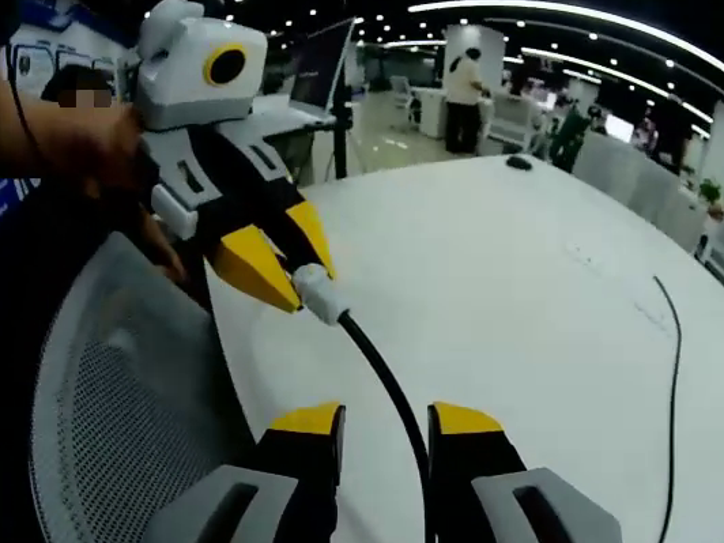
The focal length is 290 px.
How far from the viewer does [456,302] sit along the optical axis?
0.353m

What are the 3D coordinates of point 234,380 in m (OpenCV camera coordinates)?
(-0.132, 0.112, 0.262)

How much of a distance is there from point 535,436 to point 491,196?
0.552m

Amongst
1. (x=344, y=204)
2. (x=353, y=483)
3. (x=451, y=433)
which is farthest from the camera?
(x=344, y=204)

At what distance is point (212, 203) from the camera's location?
0.125 m

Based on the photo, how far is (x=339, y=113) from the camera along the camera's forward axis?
2.198 ft

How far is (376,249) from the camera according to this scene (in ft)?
1.450

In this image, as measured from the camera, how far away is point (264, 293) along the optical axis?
0.135 metres

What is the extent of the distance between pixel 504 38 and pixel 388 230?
22.134 feet

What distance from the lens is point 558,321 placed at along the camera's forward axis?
1.053 feet

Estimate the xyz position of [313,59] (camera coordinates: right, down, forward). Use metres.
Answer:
(-0.132, -0.549, 0.593)

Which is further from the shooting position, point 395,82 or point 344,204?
point 395,82

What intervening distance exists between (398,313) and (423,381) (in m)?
0.095

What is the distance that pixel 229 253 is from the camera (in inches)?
4.97

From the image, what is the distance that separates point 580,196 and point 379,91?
5395 millimetres

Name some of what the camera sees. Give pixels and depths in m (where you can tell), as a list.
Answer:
- cable (376, 357)
- gland (315, 293): 0.135 m
- mesh chair (119, 433)

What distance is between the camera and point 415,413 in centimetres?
24.2

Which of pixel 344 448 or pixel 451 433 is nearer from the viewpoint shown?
pixel 451 433
